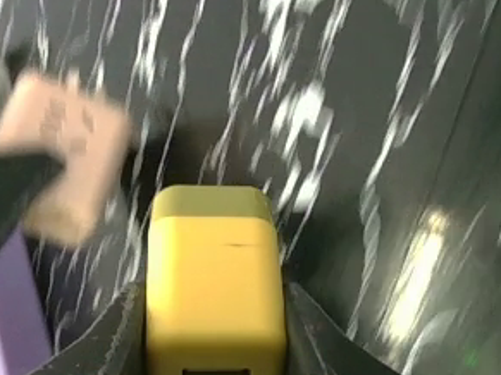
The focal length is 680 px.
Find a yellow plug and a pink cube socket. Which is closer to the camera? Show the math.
Yellow plug: at (214, 332), depth ≈ 11.9 cm
Pink cube socket: at (50, 117), depth ≈ 30.5 cm
Compare the depths: 11.9 < 30.5
Answer: yellow plug
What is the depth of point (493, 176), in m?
0.18
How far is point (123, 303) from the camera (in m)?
0.13
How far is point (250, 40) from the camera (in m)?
0.27
